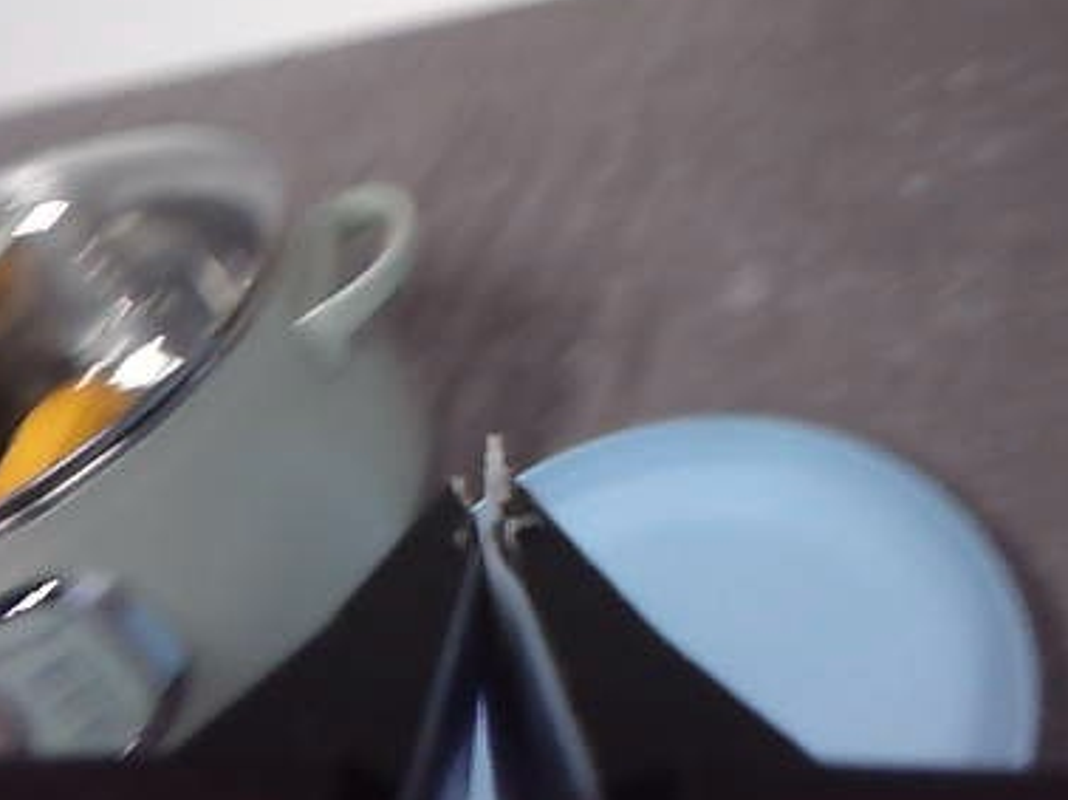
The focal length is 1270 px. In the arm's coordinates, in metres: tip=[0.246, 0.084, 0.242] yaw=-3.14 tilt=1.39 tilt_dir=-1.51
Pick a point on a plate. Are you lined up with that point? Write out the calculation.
Plate: pixel (806, 566)
Spot straight below the gripper: below the picture
Gap right in the picture ~ 0.034 m
Gap up in the picture ~ 0.183 m
Picture right, in the arm's axes = (cos(yaw), sin(yaw)) = (cos(-3.14), sin(-3.14)) = (-1.000, -0.002)
Picture up, in the arm's axes = (-sin(yaw), cos(yaw)) = (0.002, -1.000)
Move = gap right * picture right + gap up * picture up = 0.034 * (-1.000, -0.002) + 0.183 * (0.002, -1.000) = (-0.034, -0.183) m
Target = tip + move = (0.246, 0.084) + (-0.034, -0.183) = (0.212, -0.099) m
Distance to move = sqrt((-0.034)**2 + (-0.183)**2) = 0.186 m
Lined up (within 0.02 m)? 0.186 >= 0.02, so no
